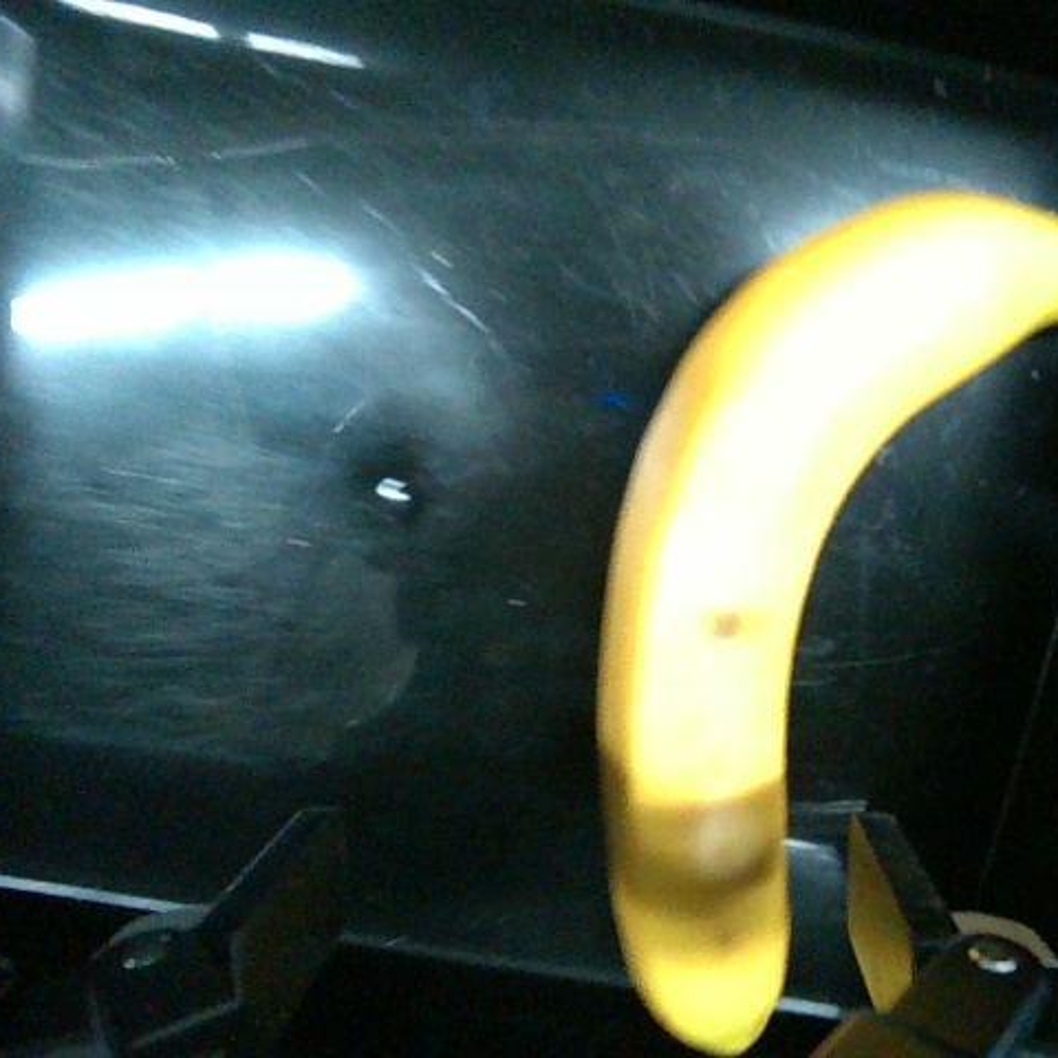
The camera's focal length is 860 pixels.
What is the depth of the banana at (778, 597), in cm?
15.9
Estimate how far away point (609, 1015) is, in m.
0.203
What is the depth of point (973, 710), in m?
0.196
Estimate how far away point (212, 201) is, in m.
0.174
